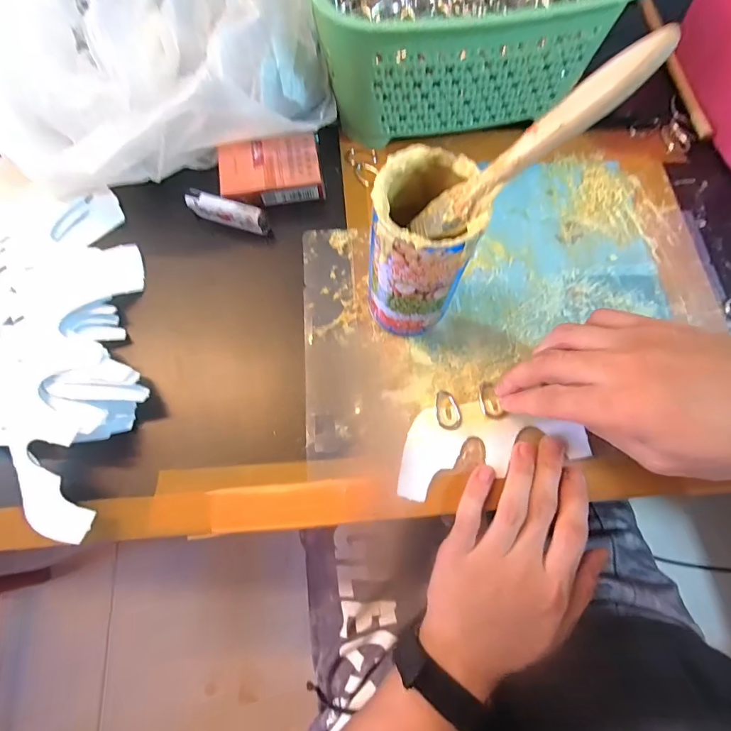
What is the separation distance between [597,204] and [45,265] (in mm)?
484

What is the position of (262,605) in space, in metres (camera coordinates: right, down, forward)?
(-0.237, 0.552, 0.925)

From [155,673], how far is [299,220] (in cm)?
106.9

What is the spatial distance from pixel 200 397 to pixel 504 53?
357 mm

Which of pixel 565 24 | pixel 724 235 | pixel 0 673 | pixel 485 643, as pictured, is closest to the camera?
pixel 485 643

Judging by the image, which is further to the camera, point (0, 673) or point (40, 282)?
point (0, 673)

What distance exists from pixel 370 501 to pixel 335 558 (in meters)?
0.196

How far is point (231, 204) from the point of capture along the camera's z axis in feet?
1.131

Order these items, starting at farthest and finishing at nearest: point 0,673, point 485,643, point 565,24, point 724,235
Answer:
point 0,673
point 724,235
point 565,24
point 485,643

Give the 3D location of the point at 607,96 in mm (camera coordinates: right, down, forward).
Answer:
(103, -115, 172)

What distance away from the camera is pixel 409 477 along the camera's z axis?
0.287m

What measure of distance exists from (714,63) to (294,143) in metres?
0.403

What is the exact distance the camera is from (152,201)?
37.5 centimetres

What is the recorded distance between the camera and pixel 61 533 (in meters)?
0.261

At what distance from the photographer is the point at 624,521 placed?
494 millimetres

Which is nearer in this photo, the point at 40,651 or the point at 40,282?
the point at 40,282

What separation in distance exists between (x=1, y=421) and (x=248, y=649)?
0.880 meters

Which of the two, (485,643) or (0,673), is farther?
(0,673)

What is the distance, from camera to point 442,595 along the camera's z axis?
0.289 metres

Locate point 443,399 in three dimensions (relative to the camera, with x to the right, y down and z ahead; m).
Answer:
(0.059, 0.026, 0.306)

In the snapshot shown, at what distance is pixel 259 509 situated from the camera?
11.37 inches

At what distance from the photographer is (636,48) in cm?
16.5

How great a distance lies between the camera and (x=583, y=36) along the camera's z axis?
318 millimetres
